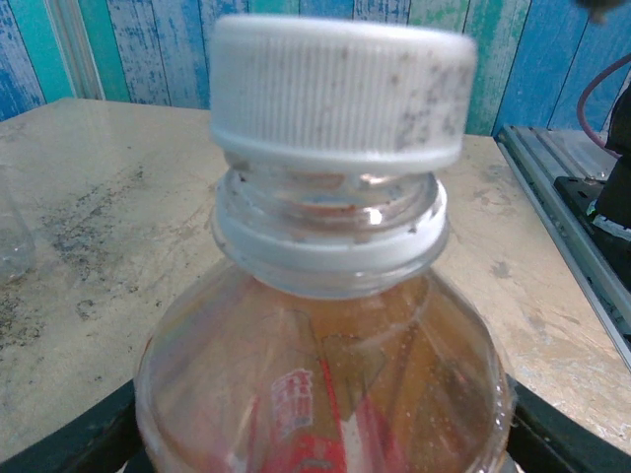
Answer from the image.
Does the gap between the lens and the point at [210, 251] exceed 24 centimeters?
yep
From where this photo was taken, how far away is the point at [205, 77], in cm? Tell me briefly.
Around 66.1 centimeters.
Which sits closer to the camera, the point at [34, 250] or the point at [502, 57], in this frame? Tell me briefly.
Going with the point at [34, 250].
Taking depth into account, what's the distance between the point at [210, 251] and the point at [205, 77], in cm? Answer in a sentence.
My estimate is 46.0 centimeters.
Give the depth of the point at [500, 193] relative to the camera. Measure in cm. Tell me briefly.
42.4 centimeters or so.
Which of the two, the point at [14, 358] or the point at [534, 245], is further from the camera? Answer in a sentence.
The point at [534, 245] is further.
